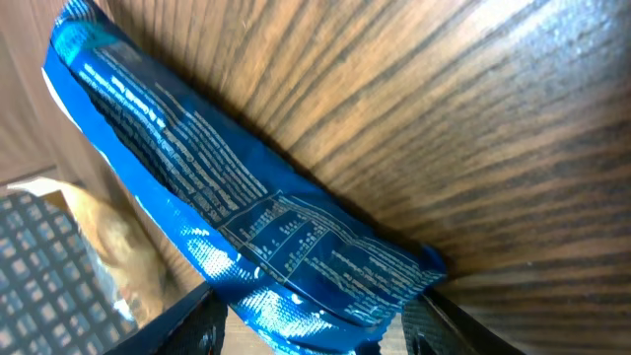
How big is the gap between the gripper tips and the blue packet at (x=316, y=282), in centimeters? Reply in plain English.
Measured from the fingertips, the blue packet at (x=316, y=282) is 1.4 cm away.
